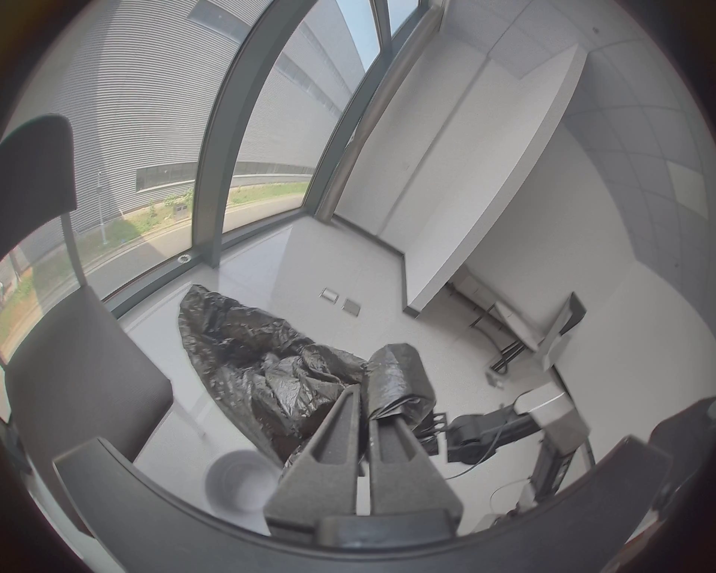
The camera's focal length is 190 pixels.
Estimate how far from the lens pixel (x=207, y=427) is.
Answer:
about 0.45 m
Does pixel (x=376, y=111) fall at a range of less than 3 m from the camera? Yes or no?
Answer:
yes
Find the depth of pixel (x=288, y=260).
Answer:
about 1.36 m
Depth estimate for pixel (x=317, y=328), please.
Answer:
about 1.04 m
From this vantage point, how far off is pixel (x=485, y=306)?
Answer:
about 2.39 m
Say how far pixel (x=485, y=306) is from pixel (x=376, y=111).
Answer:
about 2.73 m
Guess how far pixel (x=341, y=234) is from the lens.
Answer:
about 2.21 m
